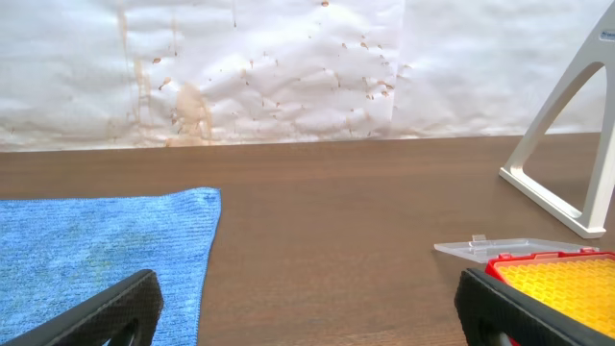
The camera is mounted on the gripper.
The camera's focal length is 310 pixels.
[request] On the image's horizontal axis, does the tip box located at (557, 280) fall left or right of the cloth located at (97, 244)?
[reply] Right.
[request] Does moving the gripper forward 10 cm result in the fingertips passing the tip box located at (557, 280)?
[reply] No.
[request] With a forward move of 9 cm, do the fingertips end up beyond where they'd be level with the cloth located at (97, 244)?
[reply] No.
